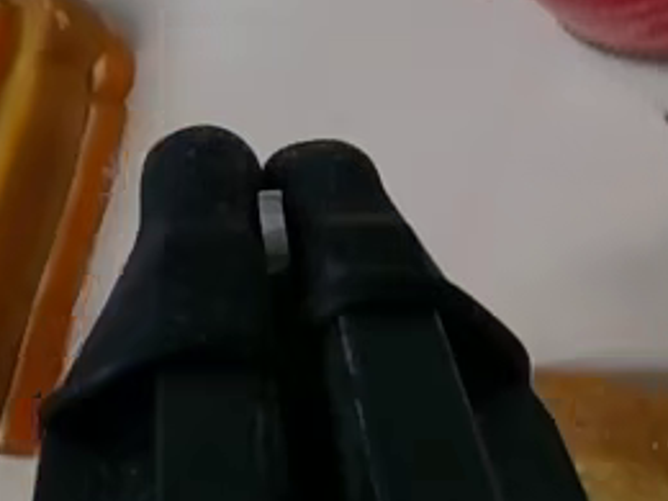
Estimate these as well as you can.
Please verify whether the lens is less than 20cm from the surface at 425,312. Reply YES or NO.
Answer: YES
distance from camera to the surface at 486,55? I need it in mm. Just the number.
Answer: 206
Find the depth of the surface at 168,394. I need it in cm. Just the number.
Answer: 6.2
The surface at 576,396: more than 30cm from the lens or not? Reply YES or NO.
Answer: NO
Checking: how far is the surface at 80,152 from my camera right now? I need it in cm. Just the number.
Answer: 28.0
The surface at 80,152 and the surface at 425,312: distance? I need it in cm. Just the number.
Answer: 22.3
